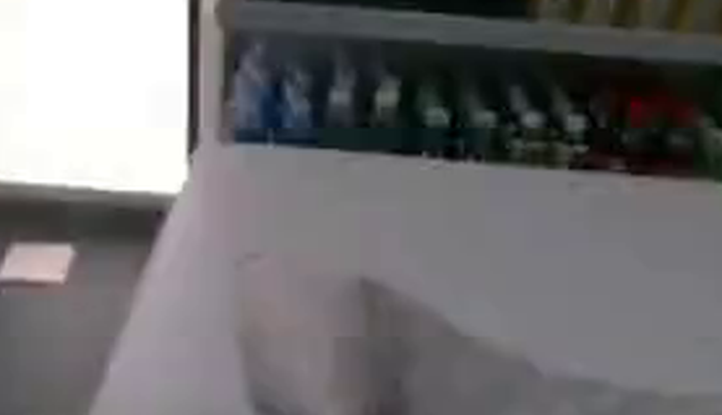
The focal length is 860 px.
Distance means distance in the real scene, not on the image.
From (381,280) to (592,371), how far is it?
0.358 feet

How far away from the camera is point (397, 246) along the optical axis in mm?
465

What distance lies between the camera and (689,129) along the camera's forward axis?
4.472ft

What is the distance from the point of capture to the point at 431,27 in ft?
4.186

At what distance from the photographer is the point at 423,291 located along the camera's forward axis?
0.428 m

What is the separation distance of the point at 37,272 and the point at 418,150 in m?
1.020

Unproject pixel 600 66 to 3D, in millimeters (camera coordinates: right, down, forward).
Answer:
(398, -235, 1501)

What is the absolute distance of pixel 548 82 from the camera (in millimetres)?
1519

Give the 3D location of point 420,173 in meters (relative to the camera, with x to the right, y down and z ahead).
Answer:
(0.037, -0.021, 0.562)

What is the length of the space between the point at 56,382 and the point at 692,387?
1431 mm

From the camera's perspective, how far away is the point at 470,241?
481 mm

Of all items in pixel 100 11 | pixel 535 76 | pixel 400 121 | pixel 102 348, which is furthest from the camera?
pixel 100 11

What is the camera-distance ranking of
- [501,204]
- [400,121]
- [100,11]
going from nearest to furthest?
[501,204], [400,121], [100,11]

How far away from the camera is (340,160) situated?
566mm

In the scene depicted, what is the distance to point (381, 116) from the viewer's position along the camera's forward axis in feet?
4.379

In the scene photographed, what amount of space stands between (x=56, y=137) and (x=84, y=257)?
0.305 metres

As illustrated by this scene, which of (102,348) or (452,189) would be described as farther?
(102,348)

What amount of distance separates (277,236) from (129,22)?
1.611 m

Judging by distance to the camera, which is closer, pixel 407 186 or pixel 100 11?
pixel 407 186

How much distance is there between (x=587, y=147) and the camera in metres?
1.362

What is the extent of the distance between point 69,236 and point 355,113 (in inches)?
42.06

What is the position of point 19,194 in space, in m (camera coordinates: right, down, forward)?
(-0.868, -0.034, 2.113)

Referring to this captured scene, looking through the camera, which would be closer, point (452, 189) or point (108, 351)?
point (452, 189)
